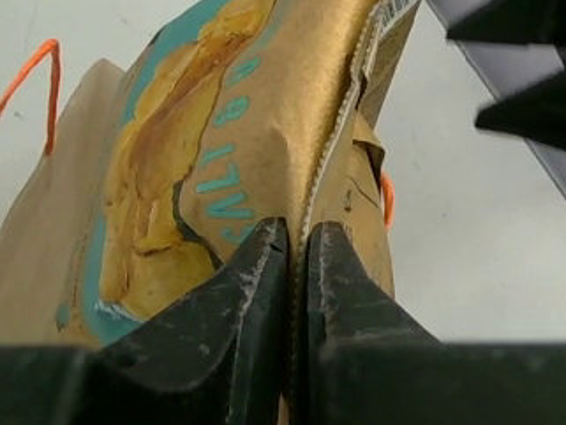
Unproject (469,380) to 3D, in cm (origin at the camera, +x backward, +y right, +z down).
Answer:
(-3.3, 0.9, 0.8)

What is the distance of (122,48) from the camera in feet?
2.459

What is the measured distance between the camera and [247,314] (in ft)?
0.301

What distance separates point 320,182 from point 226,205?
0.85 inches

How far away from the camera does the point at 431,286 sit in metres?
0.727

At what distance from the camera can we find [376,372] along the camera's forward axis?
3.4cm

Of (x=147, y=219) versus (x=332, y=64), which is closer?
(x=332, y=64)

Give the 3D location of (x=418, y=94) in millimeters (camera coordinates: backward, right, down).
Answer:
(-872, 175, -152)

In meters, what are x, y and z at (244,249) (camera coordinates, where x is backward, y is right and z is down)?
(-0.123, -0.007, 0.006)

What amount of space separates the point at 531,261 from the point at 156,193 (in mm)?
701

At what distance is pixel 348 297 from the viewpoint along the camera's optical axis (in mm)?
99

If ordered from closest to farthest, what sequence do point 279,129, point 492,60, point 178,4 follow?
point 279,129
point 178,4
point 492,60

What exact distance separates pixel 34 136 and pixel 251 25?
0.537 m

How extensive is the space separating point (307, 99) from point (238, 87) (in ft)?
0.072

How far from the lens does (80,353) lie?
3.8 cm

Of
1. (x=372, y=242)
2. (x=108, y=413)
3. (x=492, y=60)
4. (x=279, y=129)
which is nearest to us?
(x=108, y=413)

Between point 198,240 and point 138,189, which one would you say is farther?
point 138,189

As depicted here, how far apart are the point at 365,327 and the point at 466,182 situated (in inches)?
30.11

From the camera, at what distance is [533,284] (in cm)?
77.6

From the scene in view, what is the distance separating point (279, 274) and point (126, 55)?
67.7 cm

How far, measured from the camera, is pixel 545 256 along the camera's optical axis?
2.632 ft

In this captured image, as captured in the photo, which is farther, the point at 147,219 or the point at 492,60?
the point at 492,60

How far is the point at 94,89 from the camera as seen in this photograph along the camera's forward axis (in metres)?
0.370
